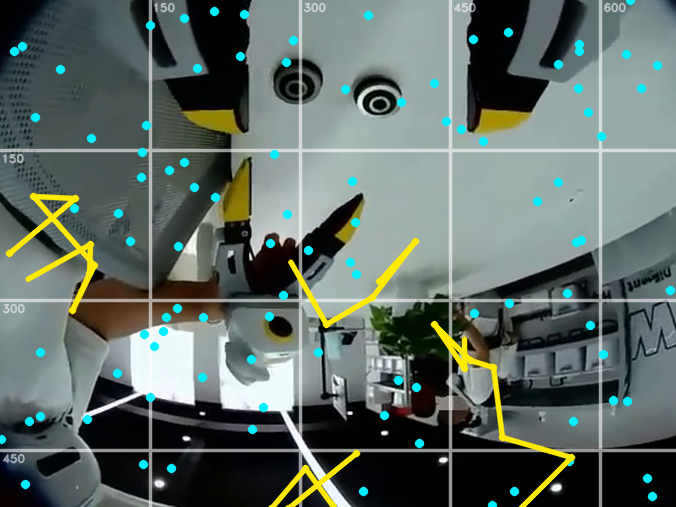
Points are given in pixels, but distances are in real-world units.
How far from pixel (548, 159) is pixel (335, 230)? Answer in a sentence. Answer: I'd say 0.333 m.
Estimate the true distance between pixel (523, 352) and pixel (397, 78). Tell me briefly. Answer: Straight line: 2.429 m.
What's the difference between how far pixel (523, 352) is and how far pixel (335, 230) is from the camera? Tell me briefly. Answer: About 1.462 m further away.
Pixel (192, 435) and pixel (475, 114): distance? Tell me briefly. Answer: Around 5.621 m, point to point.
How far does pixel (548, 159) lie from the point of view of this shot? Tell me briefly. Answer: 0.264 m or so.
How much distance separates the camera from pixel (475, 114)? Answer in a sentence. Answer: The camera is 0.081 m from pixel (475, 114).
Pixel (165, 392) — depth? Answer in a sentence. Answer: It's about 4.048 m away.
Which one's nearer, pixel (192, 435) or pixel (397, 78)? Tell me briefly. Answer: pixel (397, 78)
